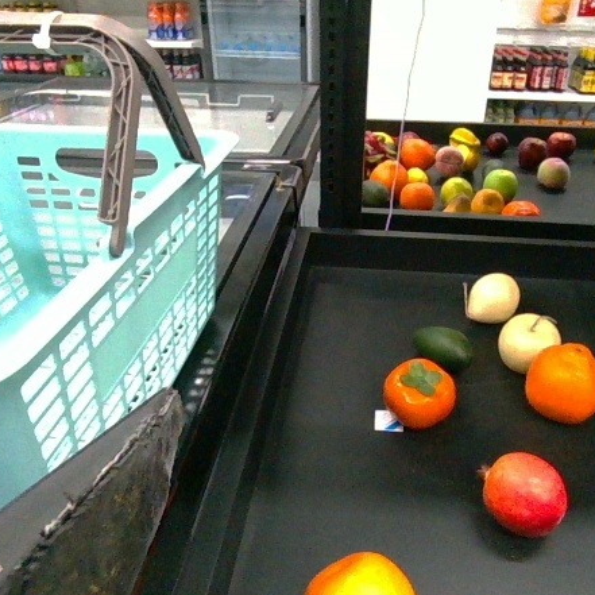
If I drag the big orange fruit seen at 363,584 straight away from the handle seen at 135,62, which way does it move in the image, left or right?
right

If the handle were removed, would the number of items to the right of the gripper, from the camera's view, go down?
no

